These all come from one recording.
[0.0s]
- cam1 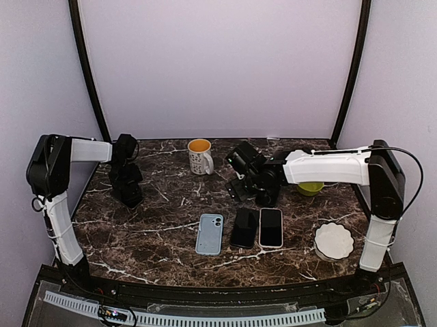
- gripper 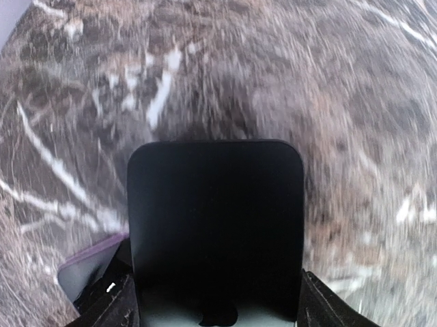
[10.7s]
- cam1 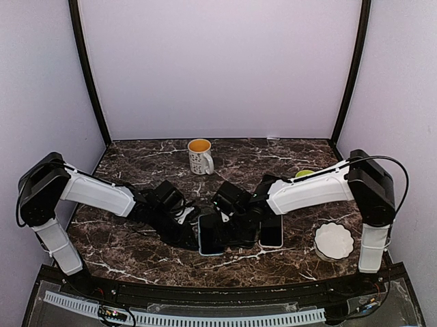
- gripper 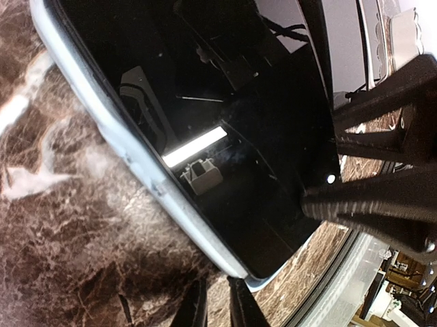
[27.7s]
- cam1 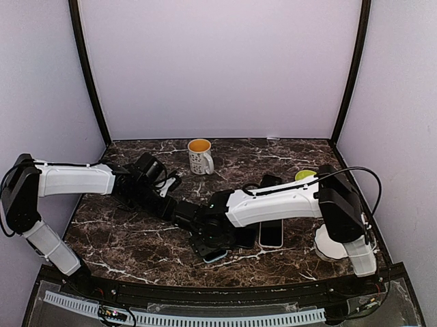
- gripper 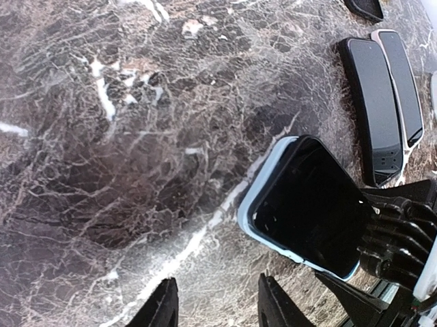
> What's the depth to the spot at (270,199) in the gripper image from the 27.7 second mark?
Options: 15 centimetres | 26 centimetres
15 centimetres
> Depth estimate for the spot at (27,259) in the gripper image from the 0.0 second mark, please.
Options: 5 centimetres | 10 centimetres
10 centimetres
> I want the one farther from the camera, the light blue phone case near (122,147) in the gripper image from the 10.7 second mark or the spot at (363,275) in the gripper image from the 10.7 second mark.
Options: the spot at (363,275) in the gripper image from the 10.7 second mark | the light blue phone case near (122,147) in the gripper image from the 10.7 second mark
the spot at (363,275) in the gripper image from the 10.7 second mark
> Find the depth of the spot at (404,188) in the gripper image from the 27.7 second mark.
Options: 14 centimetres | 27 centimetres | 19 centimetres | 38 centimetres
14 centimetres
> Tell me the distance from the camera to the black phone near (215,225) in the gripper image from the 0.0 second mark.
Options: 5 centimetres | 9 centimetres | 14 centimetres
9 centimetres
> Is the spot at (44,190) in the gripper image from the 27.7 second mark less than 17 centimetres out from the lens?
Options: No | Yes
Yes
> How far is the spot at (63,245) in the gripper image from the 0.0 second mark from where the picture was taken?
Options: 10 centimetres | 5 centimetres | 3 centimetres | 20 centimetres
10 centimetres
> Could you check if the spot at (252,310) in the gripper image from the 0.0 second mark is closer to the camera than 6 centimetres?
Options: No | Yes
No
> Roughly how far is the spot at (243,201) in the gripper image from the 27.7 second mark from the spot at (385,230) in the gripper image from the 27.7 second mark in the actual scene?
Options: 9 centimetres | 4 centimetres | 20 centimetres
9 centimetres
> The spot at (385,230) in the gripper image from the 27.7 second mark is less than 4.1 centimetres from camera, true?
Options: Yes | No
No
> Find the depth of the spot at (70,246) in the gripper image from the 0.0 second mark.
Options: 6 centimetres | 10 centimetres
10 centimetres
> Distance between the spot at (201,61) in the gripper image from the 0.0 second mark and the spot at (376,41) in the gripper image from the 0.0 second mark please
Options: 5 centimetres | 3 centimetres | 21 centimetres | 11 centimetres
11 centimetres
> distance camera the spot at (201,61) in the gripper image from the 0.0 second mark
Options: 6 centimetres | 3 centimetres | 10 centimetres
10 centimetres
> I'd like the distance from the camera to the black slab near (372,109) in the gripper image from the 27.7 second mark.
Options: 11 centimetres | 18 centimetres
18 centimetres
